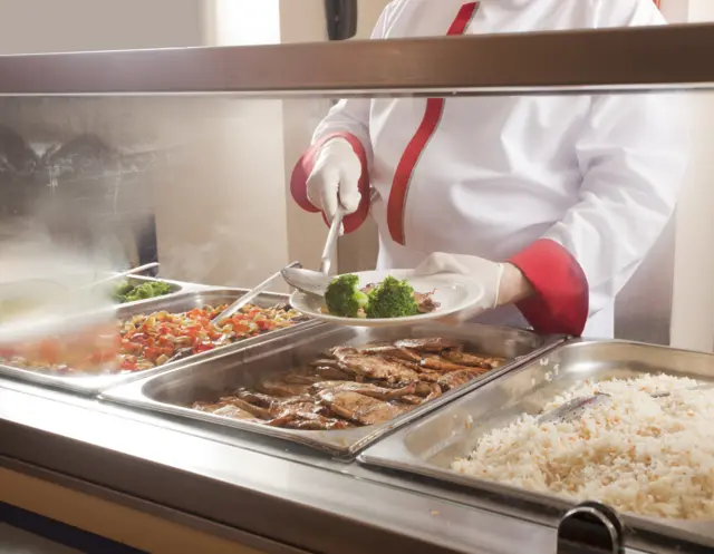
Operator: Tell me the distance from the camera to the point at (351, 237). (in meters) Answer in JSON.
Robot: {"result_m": 1.84}
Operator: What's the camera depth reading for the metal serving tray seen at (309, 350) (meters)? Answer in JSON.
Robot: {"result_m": 1.63}
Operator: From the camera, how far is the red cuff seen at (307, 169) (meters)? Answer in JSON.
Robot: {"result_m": 1.76}
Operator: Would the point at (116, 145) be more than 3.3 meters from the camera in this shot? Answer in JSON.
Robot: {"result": false}
